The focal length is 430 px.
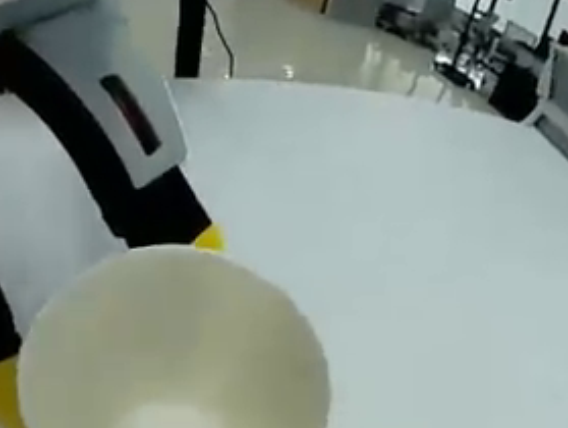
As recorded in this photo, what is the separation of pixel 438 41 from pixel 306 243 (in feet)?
16.63

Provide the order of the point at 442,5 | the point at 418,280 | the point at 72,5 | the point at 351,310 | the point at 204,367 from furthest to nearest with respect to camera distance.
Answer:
1. the point at 442,5
2. the point at 418,280
3. the point at 351,310
4. the point at 204,367
5. the point at 72,5

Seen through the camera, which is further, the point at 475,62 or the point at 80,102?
the point at 475,62

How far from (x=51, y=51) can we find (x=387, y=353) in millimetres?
250

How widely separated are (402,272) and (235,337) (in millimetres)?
236

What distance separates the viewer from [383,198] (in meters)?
0.41

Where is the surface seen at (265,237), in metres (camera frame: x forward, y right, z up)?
(0.313, -0.013, -0.017)

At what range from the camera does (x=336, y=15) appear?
421.9 centimetres

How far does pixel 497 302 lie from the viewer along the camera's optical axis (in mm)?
348

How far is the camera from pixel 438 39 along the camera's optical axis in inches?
180.42

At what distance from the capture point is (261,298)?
0.395 feet

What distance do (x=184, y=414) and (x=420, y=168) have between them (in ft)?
1.41

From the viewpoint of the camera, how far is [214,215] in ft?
1.03

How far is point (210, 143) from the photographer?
395mm

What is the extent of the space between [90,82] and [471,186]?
0.48 m

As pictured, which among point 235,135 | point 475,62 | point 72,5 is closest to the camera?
point 72,5

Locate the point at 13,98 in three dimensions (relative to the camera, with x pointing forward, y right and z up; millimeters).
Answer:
(396, -285, 141)

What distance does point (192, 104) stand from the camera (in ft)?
1.47

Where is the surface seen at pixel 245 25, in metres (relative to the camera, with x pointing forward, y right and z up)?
(3.383, -0.234, 1.593)

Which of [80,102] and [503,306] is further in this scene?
[503,306]

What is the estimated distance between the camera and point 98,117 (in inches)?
4.55

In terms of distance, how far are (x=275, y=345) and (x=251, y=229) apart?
7.98 inches

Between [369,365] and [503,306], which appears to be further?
[503,306]
